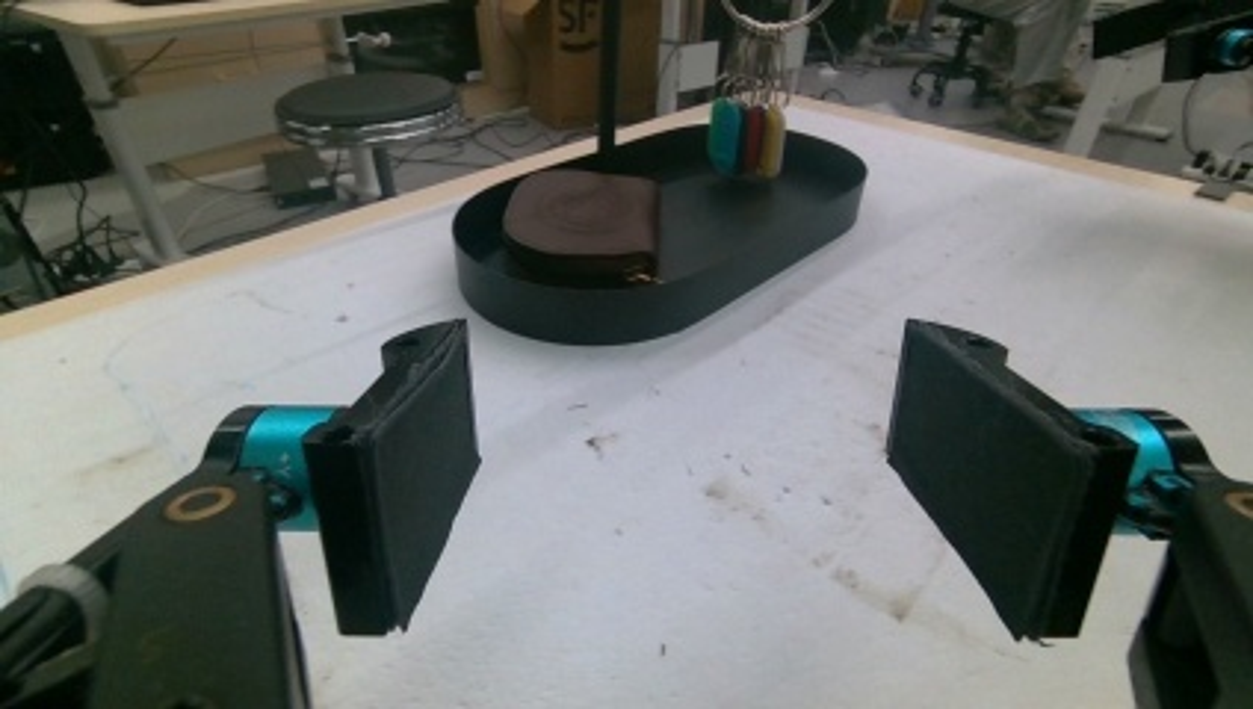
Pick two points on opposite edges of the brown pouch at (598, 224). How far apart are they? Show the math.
True size ≈ 8.3 cm
Endpoints: (503, 224), (657, 224)
Size in the image = 657 - 503 = 154 px
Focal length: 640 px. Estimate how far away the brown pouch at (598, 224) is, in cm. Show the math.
Depth = focal length * true size / size in the image = 640 * 8.3 / 154 = 34.5 cm
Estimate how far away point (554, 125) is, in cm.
262.3
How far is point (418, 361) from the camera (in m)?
0.087
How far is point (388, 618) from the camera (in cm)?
7.4
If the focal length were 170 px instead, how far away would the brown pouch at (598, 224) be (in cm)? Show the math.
Depth = focal length * true size / size in the image = 170 * 8.3 / 154 = 9.2 cm
